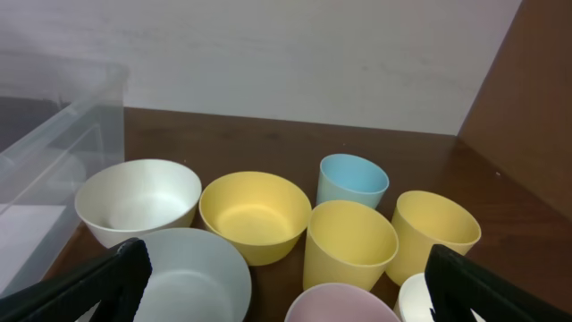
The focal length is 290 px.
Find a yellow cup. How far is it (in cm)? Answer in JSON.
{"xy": [352, 244], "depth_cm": 28.3}
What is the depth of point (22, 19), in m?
0.478
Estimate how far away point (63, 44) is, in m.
0.502
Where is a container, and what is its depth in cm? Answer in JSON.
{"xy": [60, 92], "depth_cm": 35.4}
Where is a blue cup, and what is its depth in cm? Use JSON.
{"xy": [354, 180], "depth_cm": 35.3}
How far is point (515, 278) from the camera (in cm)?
32.9
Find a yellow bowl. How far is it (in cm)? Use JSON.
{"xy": [255, 207], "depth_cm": 36.6}
